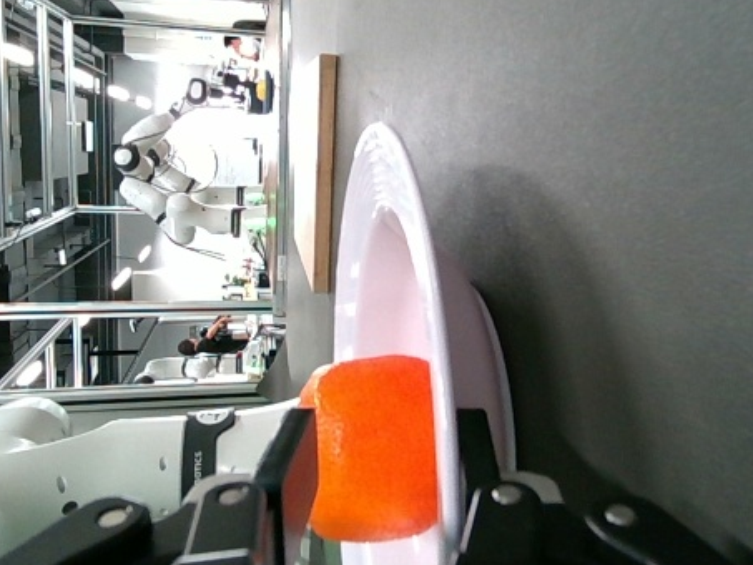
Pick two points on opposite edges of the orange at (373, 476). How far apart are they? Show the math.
Actual size ~ 5.7 cm
Edges: (370, 358), (375, 542)
Size in the image = sqrt((375 - 370)**2 + (542 - 358)**2) = 184 px
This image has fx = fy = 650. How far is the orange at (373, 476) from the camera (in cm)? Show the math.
Depth = focal length * actual size / size in the image = 650 * 5.7 / 184 = 20.1 cm
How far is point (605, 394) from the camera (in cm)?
14.6
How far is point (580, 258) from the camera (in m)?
0.16
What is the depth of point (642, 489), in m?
0.13
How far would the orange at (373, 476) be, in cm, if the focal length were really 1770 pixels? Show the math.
Depth = focal length * actual size / size in the image = 1770 * 5.7 / 184 = 54.8 cm
